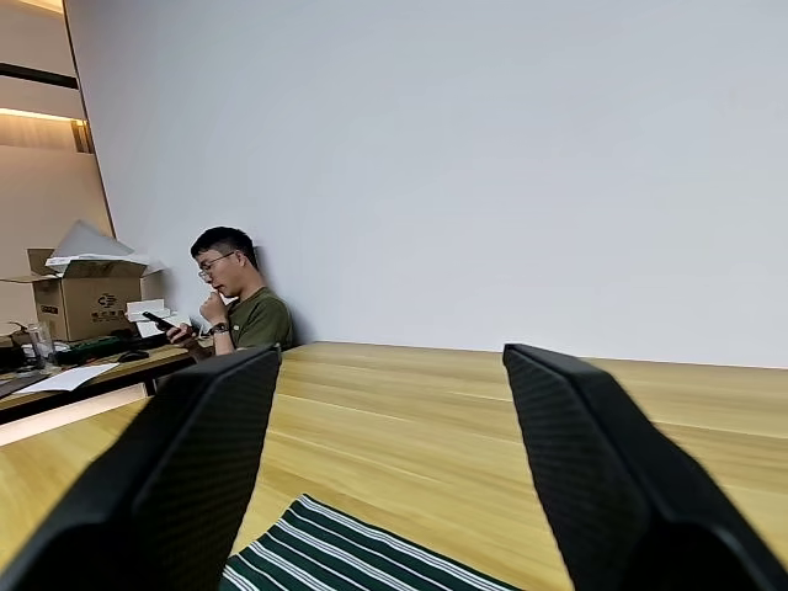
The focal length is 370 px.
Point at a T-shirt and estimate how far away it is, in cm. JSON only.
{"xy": [259, 319], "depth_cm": 116.5}
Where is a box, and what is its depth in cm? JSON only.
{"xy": [83, 302], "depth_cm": 144.3}
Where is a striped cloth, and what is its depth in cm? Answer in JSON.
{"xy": [318, 548], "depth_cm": 36.0}
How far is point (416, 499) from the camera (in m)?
0.415
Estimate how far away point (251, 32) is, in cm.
105.9
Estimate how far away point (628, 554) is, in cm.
5.4
